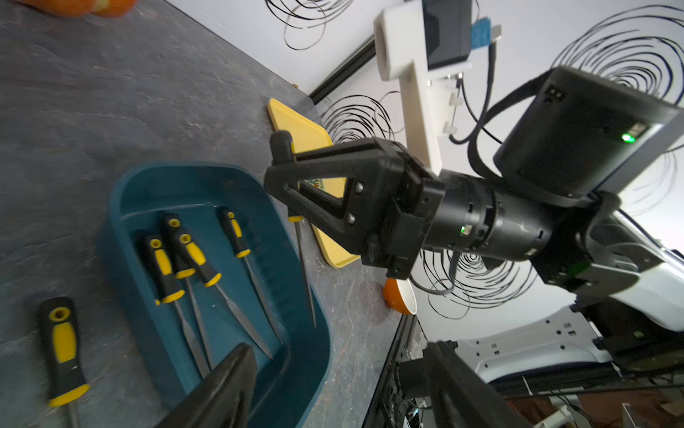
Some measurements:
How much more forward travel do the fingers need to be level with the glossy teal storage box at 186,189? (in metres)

0.175m

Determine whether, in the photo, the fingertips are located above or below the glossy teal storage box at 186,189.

below

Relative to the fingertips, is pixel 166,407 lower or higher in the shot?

lower

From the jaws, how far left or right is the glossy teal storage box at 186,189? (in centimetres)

16.2cm left

